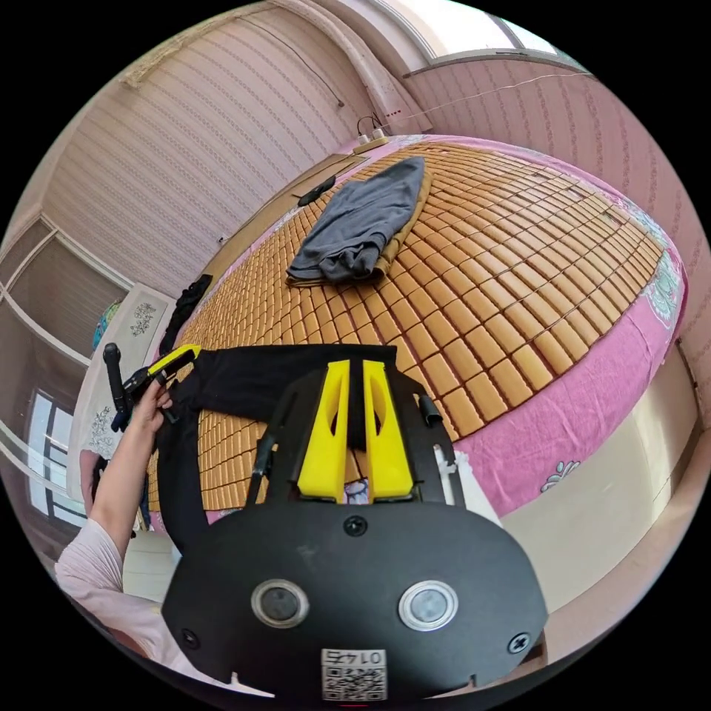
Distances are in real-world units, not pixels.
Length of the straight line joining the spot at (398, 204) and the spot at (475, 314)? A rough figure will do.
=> 29 cm.
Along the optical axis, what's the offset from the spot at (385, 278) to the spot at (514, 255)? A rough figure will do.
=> -10 cm.
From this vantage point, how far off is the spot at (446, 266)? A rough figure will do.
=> 26 cm.
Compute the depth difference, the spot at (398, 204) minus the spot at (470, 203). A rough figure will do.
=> 5 cm.
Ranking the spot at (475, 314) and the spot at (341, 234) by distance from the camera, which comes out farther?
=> The spot at (341, 234).
